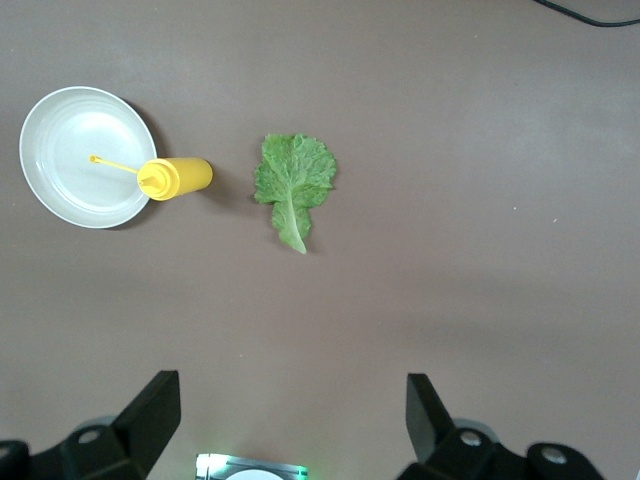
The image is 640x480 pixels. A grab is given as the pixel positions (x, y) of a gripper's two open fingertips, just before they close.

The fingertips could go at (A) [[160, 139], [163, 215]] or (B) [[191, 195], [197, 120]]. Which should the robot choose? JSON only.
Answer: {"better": "A", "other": "slips"}

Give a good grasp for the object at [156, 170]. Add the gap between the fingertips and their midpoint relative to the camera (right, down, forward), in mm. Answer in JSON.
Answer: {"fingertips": [[162, 149], [172, 206]], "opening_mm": 67, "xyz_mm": [-181, -74, 451]}

